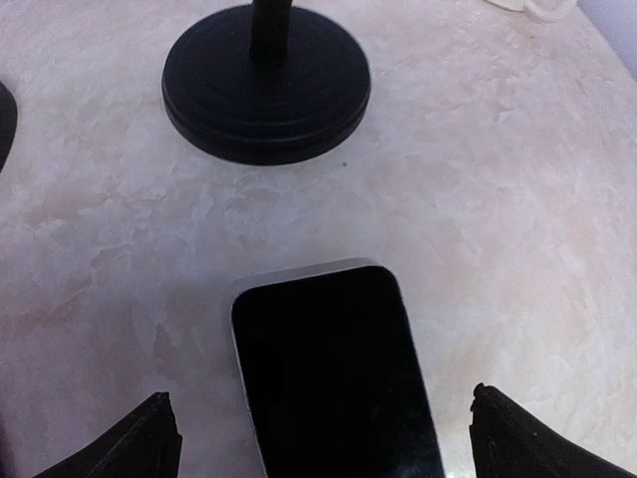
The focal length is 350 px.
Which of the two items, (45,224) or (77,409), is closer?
(77,409)

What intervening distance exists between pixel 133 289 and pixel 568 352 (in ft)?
0.731

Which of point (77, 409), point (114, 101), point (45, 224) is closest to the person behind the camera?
point (77, 409)

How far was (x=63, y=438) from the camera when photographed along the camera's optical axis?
10.6cm

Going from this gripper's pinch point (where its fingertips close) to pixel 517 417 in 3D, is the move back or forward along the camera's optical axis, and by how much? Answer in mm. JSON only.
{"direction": "back", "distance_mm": 25}

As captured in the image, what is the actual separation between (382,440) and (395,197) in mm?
109

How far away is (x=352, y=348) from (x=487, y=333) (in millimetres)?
70

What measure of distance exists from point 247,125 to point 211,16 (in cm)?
8.7

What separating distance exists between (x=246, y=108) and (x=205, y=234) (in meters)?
0.060

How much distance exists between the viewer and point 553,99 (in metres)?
0.221

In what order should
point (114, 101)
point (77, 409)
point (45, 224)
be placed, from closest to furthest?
1. point (77, 409)
2. point (45, 224)
3. point (114, 101)

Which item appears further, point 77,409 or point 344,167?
point 344,167

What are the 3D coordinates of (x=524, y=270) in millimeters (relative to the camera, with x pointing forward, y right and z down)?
(166, 109, 16)

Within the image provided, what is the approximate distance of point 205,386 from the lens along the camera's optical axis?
126mm

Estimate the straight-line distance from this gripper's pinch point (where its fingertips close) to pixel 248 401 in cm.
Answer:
3.9

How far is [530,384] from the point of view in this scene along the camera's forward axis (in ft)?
0.480

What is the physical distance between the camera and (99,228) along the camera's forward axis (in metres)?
0.138

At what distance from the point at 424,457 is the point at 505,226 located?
123 millimetres

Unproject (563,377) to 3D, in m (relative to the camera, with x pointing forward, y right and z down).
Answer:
(0.150, 0.134, 0.076)

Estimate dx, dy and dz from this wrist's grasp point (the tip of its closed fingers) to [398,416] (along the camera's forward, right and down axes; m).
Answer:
(0.032, 0.030, 0.020)

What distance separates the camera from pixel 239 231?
149 mm

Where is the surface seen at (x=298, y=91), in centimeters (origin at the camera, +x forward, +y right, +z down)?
(15.8, -1.0, -7.1)

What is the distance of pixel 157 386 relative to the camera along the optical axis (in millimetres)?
123

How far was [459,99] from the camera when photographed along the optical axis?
0.646 ft

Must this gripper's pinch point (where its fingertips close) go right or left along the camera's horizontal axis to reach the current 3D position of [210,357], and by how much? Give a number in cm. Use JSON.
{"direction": "left", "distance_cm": 4.5}

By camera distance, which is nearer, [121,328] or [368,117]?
[121,328]

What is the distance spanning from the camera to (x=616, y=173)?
0.692 feet
